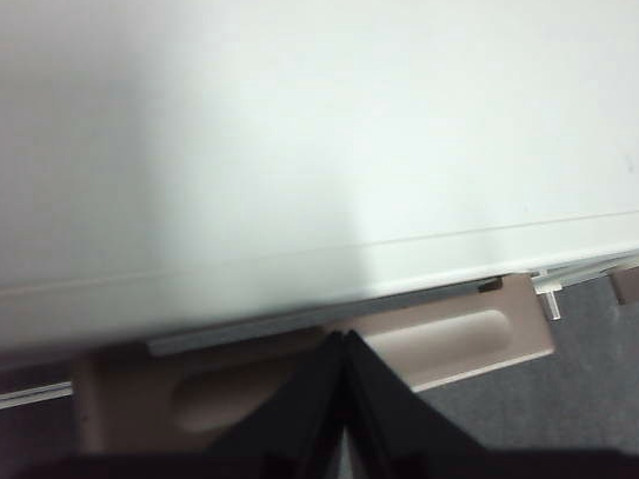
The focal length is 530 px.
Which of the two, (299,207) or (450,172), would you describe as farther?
(450,172)

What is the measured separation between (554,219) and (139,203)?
0.401ft

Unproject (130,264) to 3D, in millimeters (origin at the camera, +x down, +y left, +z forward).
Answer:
(5, 41, 118)

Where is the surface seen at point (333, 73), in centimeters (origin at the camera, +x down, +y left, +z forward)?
(-4.6, -0.4, 14.9)

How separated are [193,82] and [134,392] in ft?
0.247

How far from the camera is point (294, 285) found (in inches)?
5.10

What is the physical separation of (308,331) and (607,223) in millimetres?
107

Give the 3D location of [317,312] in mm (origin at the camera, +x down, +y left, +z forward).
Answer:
(19, 1, 141)

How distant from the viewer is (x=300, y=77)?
0.145 m

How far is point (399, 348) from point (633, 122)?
127 mm

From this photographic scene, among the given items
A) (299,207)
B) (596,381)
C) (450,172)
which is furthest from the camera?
(596,381)

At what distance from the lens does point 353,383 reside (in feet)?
0.343

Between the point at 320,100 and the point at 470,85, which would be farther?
the point at 470,85

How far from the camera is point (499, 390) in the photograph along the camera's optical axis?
383 mm

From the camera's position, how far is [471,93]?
0.166 m

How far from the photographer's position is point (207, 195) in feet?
0.420

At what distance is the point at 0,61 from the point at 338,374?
0.325ft

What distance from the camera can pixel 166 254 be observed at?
121 millimetres

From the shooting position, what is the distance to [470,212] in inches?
6.07

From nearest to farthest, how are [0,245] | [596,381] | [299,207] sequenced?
[0,245]
[299,207]
[596,381]

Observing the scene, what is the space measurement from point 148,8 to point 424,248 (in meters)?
0.093

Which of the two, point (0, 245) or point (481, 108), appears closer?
point (0, 245)

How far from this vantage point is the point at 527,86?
17.6 centimetres
